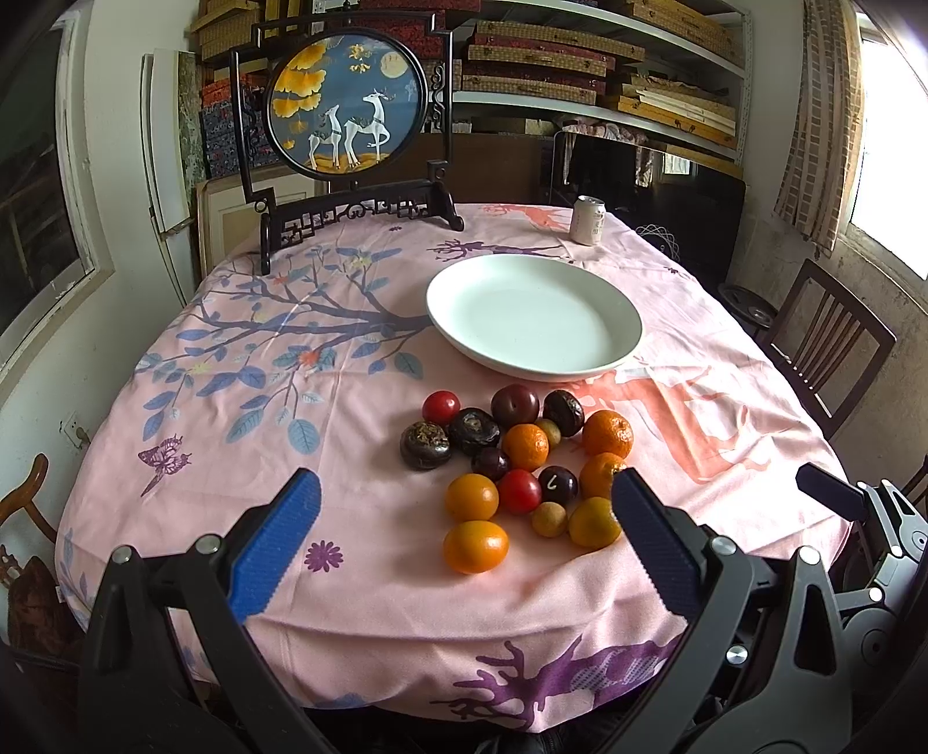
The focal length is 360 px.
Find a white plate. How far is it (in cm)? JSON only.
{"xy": [533, 318], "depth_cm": 42.5}
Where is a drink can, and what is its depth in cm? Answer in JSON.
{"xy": [587, 221], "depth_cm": 61.7}
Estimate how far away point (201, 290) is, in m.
0.479
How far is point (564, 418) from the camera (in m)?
0.284
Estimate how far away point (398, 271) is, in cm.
51.2
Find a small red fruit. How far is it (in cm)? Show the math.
Position in the image: (520, 490)
Edge pixels: (504, 508), (534, 477)
Size in the image = sqrt((534 - 504)^2 + (508 - 477)^2) = 43 px
Physical size: about 3.0 cm
Distance from the camera = focal length * physical size / size in the image = 360 * 3.0 / 43 = 25.1 cm
